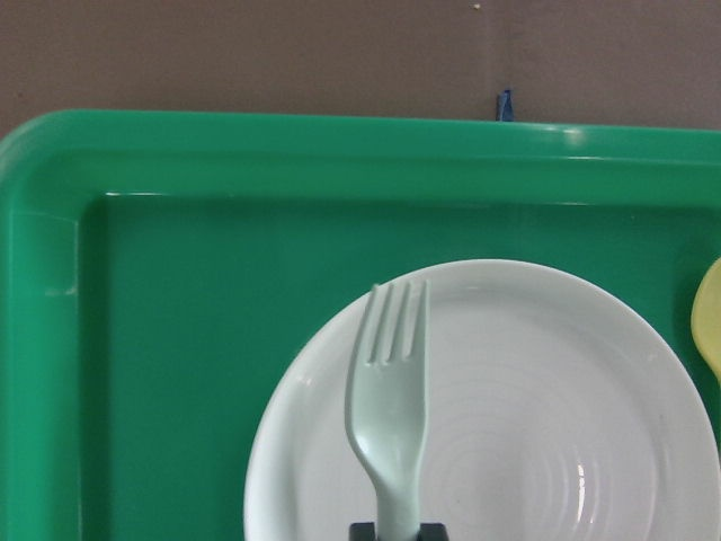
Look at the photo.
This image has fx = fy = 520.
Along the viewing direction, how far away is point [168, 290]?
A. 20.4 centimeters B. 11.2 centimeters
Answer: A. 20.4 centimeters
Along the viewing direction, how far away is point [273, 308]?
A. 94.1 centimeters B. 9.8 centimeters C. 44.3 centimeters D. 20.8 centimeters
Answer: D. 20.8 centimeters
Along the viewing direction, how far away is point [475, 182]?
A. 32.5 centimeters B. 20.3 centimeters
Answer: B. 20.3 centimeters
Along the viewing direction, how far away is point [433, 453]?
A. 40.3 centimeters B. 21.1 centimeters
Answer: B. 21.1 centimeters
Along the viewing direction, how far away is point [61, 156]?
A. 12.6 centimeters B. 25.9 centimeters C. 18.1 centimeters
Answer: C. 18.1 centimeters
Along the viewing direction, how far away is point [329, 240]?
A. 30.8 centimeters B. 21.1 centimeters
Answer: B. 21.1 centimeters
